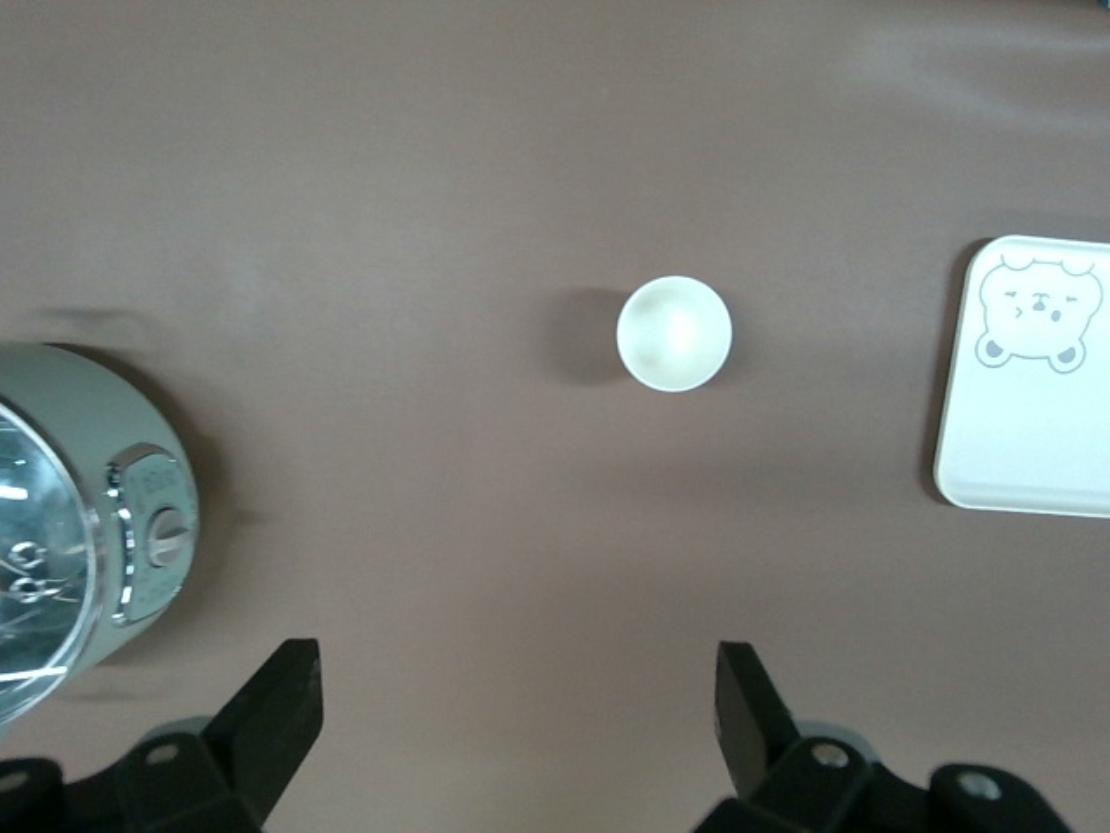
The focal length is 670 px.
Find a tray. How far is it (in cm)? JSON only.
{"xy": [1038, 436], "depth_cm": 55.2}
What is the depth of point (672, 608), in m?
0.57
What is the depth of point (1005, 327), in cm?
53.9
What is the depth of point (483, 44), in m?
0.50
